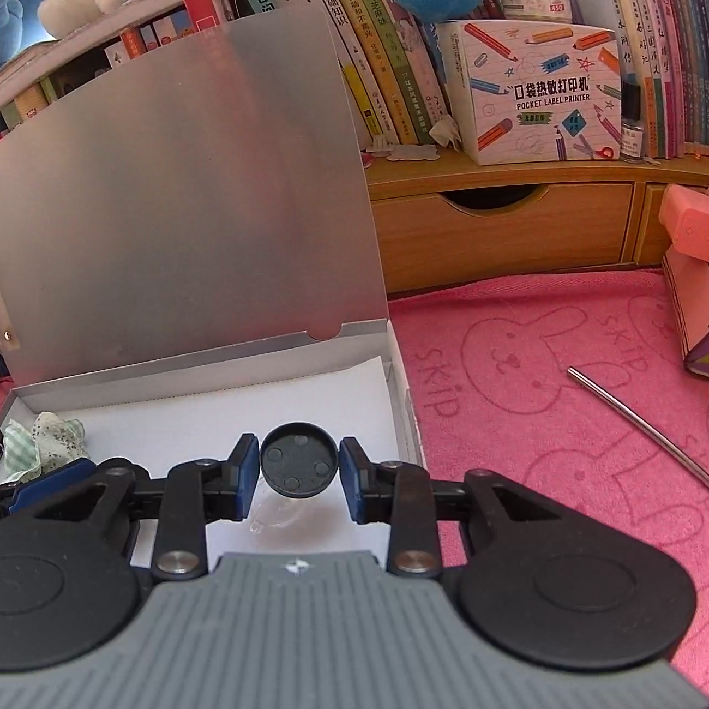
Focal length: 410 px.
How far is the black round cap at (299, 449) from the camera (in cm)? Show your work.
Actual size ~ 2.8 cm
Opposite edges: (299, 422), (299, 497)
Size in pixels = 497 - 422 = 75 px
Distance from the camera = focal length * actual size / size in pixels = 410 * 2.8 / 75 = 15.3 cm
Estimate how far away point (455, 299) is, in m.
0.265
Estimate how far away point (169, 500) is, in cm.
7.7
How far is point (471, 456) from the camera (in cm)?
18.7
